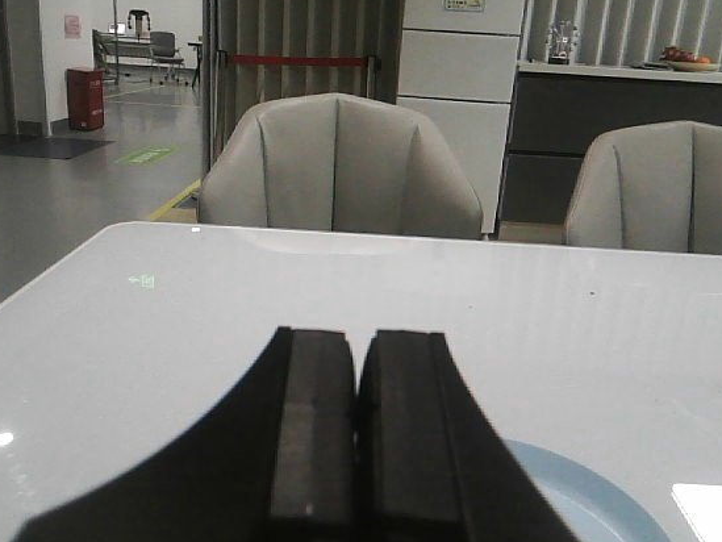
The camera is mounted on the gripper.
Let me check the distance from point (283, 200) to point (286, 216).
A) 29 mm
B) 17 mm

A

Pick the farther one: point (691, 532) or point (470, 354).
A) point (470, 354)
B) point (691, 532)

A

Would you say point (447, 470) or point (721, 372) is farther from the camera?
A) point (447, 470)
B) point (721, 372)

B

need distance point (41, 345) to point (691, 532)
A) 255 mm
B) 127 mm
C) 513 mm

C

